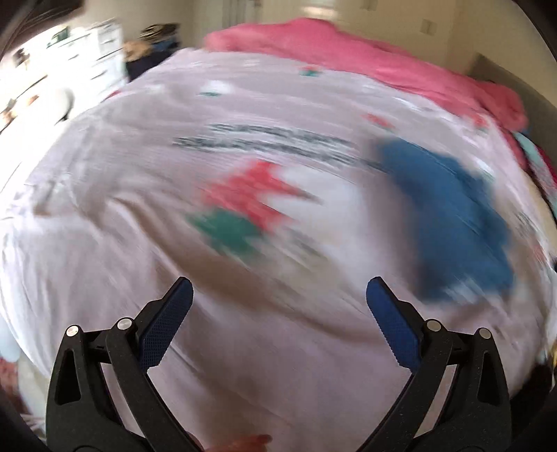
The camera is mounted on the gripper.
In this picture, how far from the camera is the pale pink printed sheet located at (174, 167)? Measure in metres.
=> Looks like 0.199 metres.
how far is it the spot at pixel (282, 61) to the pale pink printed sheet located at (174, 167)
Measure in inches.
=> Around 18.2 inches, point to point.
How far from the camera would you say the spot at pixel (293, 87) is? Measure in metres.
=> The depth is 0.352 metres.
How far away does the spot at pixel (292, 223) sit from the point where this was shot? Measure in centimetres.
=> Somewhere near 17.1 centimetres.
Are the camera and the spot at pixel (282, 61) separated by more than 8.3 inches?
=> Yes.
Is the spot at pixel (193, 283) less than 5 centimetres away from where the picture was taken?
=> No.
